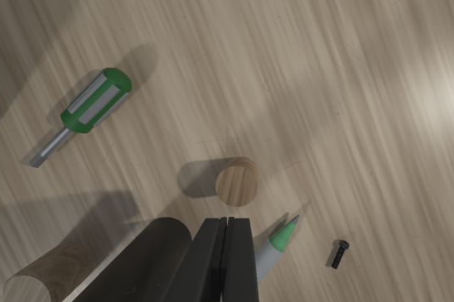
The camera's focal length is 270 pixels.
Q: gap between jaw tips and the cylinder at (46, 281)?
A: around 0.118 metres
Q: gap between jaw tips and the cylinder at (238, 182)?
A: around 0.039 metres
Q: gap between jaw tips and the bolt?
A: around 0.098 metres
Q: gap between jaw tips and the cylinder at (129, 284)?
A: around 0.049 metres
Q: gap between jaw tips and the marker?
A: around 0.070 metres
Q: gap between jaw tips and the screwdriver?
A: around 0.110 metres
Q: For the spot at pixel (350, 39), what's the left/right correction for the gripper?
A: 0.070 metres to the right
